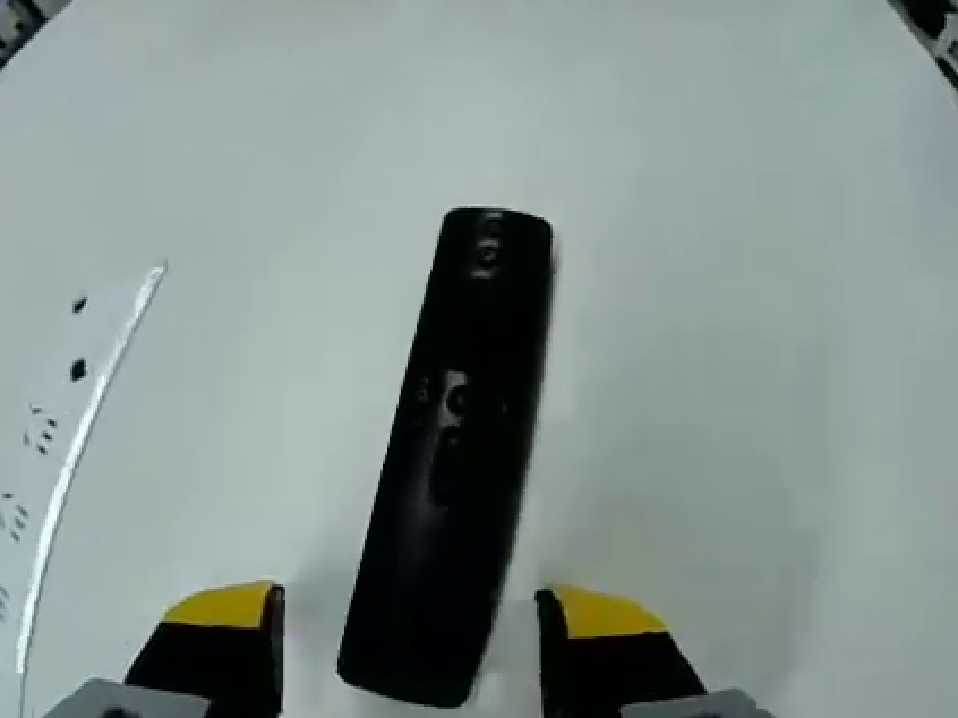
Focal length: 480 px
The physical width of the black remote control comes out to 3.9 cm.
In this image, the depth of the black remote control is roughly 12.6 cm.
